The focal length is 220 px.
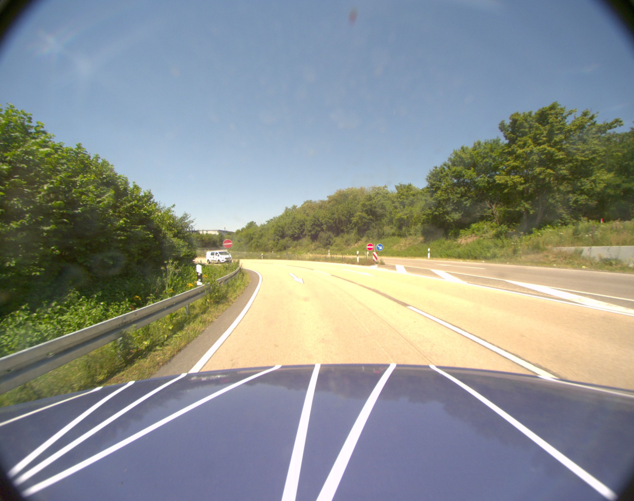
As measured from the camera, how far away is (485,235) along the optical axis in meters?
23.5

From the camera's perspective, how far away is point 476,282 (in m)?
9.22

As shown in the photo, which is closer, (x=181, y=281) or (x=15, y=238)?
(x=15, y=238)

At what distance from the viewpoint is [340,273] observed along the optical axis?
14318 mm

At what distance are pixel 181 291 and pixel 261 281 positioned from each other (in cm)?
412

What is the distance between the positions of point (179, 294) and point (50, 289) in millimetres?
3890

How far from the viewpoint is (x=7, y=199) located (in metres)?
4.80

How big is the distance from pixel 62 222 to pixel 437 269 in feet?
55.0

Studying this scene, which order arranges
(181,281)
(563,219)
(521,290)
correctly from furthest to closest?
1. (563,219)
2. (181,281)
3. (521,290)

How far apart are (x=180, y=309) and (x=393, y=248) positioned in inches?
1370

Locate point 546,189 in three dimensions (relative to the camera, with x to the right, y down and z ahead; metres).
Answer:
(19.66, -5.45, 19.18)

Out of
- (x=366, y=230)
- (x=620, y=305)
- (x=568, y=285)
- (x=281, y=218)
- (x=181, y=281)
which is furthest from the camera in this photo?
(x=281, y=218)

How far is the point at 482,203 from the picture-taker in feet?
88.5

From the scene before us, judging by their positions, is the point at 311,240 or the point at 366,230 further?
the point at 311,240

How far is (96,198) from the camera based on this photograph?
649 centimetres

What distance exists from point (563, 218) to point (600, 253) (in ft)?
33.5

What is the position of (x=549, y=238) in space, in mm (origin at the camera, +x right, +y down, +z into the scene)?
(16680, -1073, 16024)

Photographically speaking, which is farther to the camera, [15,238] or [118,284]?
[118,284]

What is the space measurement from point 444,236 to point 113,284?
33.9 meters

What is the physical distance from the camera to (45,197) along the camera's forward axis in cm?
489

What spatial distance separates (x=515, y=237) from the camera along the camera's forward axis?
68.7 ft

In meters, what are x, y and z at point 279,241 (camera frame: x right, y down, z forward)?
(-12.22, -3.53, 71.15)

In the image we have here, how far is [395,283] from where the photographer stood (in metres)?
10.1
